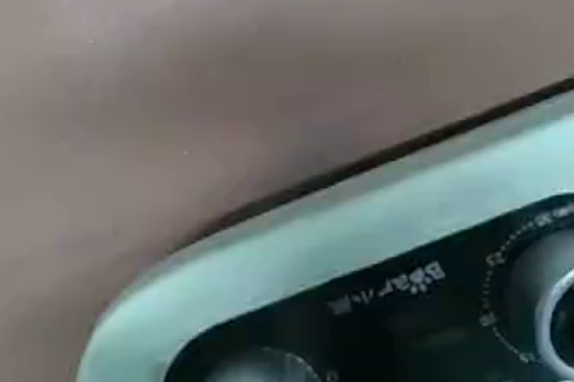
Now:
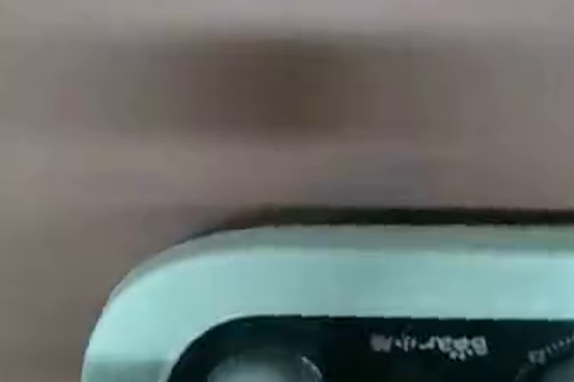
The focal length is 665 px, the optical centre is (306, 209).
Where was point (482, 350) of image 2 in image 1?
[438, 274]
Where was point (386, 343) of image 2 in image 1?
[345, 303]
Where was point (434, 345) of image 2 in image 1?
[392, 287]
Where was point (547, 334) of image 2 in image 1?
[497, 234]
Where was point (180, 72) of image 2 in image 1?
[86, 123]
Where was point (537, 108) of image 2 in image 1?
[428, 22]
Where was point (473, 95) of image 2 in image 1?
[362, 34]
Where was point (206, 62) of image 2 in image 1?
[105, 104]
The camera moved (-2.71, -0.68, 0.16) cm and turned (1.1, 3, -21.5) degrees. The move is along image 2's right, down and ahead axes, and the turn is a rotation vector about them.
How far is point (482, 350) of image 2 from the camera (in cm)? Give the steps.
Same point in image 1: (438, 274)
Lens distortion: small
Without the rotation = (438, 274) rotated by (-1.1, -3, 21.5) degrees = (368, 323)
Disparity in x = 368 - 482 = -114 px
Pixels from centre = 368 - 306 = 62 px
Depth = (focal length * move right - pixels from centre * move ahead) / disparity = (665 * (-2.71) - 62 * 0.16) / (-114) = (-1802.15 - 9.92) / (-114) = -1812.07 / (-114) = 15.9 cm
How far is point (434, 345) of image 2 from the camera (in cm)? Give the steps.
Same point in image 1: (392, 287)
Lens distortion: small
Without the rotation = (392, 287) rotated by (-1.1, -3, 21.5) degrees = (321, 319)
Disparity in x = 321 - 434 = -113 px
Pixels from centre = 321 - 306 = 15 px
Depth = (focal length * move right - pixels from centre * move ahead) / disparity = (665 * (-2.71) - 15 * 0.16) / (-113) = (-1802.15 - 2.4) / (-113) = -1804.55 / (-113) = 16.0 cm
